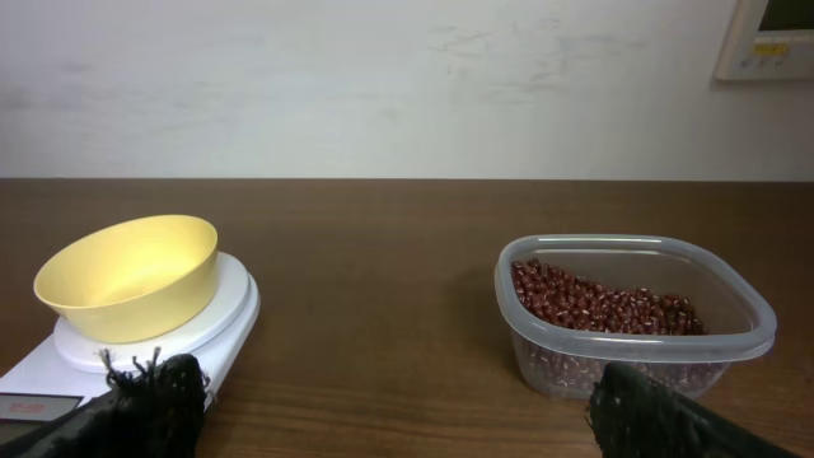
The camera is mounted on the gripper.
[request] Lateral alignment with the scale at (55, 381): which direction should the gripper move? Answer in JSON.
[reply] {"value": "left"}
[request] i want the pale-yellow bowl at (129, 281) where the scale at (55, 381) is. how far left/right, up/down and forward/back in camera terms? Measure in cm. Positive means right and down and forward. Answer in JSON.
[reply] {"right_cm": -1.1, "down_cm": 6.1, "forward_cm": -6.0}
